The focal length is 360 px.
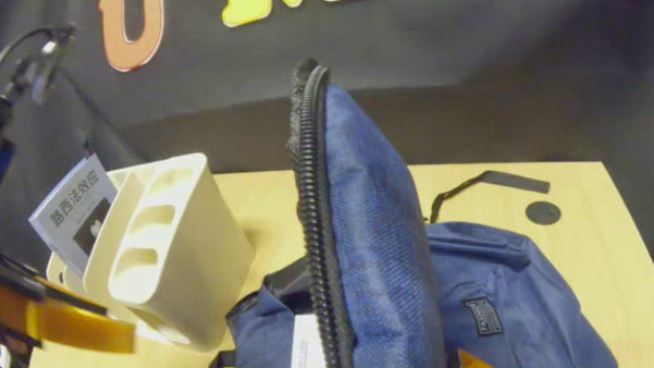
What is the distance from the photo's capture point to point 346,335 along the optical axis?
71 mm

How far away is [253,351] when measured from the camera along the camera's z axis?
1.170ft

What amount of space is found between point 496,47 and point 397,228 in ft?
1.619

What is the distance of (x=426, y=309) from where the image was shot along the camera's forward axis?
74 millimetres

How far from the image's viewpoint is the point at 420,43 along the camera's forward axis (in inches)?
19.64

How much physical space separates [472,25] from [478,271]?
390mm

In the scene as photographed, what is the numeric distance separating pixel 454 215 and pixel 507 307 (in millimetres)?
212

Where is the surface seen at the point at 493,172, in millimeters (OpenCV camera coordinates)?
(275, -28, 554)

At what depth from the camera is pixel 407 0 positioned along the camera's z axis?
1.542 feet

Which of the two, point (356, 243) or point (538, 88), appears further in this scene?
point (538, 88)

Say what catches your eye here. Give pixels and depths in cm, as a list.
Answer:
- schoolbag (527, 328): 27.7 cm

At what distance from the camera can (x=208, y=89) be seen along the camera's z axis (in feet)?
2.354

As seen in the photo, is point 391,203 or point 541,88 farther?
point 541,88

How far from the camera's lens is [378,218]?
0.265 ft

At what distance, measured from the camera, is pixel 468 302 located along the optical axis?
1.090ft

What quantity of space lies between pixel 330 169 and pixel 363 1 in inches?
20.66

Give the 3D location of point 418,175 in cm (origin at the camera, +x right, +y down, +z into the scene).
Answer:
(15.9, -1.8, 61.5)
